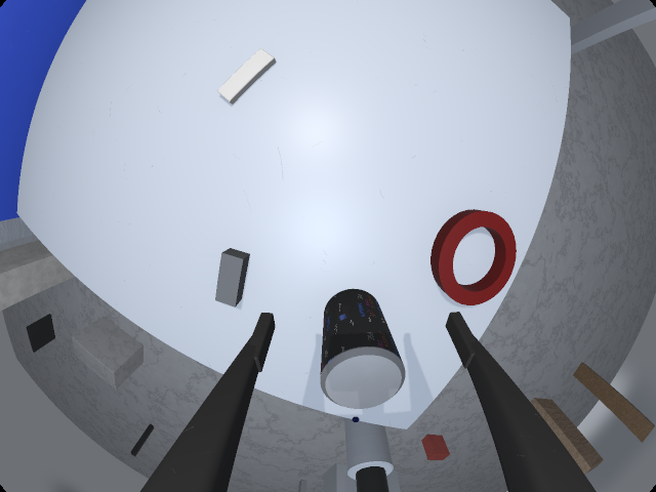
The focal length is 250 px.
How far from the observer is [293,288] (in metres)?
0.282

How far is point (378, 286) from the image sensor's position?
0.280m

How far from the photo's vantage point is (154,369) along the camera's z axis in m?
1.346

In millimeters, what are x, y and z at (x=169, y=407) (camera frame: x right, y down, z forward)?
(-1252, 1276, 1429)

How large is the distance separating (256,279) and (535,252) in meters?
1.573

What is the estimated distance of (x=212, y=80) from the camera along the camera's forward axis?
23.2cm

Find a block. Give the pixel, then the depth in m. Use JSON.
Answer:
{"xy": [232, 277], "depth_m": 0.255}

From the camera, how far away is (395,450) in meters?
1.478

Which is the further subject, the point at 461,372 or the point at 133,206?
the point at 461,372

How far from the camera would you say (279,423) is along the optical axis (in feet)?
4.612

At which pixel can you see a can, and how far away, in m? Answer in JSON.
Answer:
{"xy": [358, 353], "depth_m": 0.164}

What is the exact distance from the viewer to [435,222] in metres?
0.265

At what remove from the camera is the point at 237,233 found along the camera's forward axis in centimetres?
27.0

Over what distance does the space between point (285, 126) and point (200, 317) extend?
10.10 inches

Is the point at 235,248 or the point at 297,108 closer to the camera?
the point at 297,108

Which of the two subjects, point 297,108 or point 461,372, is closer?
point 297,108

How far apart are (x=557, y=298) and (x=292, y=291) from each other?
6.216 feet

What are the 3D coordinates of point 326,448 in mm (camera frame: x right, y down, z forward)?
(-12, 1515, 1464)

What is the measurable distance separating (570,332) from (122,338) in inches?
131.53
